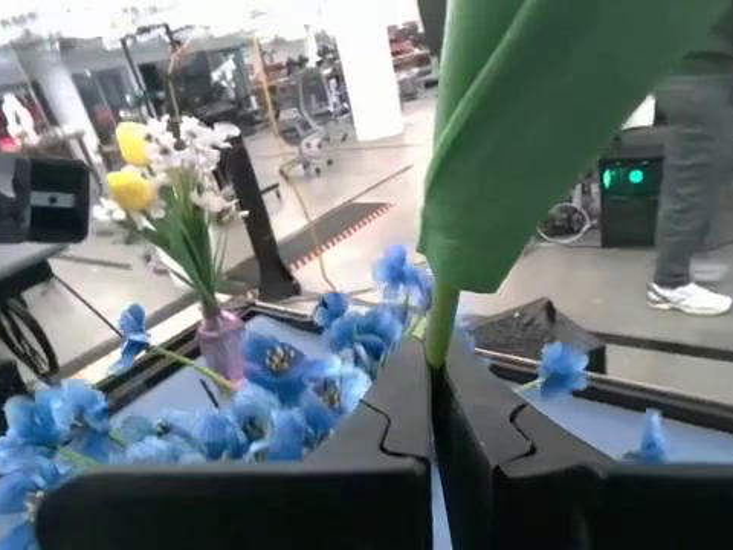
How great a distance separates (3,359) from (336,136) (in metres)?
4.862

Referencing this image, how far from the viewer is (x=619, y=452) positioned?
43.6cm

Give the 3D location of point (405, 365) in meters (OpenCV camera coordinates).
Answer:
(0.007, 0.016, 0.089)

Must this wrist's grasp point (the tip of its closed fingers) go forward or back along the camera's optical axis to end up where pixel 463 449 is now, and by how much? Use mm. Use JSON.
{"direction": "back", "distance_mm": 35}

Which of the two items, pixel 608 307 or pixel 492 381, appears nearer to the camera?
pixel 492 381

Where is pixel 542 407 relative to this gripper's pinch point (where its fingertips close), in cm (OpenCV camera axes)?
(17.0, 12.0, 40.1)

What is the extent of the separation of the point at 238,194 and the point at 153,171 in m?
2.331

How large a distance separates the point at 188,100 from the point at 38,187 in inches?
179.39

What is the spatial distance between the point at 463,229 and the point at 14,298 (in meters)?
1.150

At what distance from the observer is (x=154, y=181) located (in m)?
0.516

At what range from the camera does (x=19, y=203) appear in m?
0.326

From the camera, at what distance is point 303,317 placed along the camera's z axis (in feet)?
2.533

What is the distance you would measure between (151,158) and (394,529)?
0.540m

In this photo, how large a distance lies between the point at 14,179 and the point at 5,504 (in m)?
0.229

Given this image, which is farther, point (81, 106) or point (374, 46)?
point (374, 46)

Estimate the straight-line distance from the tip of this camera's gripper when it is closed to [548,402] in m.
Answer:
0.457

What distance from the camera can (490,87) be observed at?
0.063 meters

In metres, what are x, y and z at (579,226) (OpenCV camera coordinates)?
(1.235, -0.278, 2.808)

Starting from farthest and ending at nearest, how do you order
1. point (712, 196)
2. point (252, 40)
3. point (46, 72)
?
point (252, 40)
point (46, 72)
point (712, 196)

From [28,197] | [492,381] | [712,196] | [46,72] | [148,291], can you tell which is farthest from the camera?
[46,72]

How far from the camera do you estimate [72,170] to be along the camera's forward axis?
36.7cm

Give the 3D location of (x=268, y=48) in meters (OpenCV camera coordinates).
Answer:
(-0.908, -2.103, 4.609)

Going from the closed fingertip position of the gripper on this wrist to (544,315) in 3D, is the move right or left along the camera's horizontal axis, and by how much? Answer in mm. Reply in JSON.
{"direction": "right", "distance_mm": 391}

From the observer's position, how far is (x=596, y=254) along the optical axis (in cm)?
253.4

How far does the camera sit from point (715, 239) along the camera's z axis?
236.7 centimetres

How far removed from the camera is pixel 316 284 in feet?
9.873

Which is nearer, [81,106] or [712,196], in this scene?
[712,196]
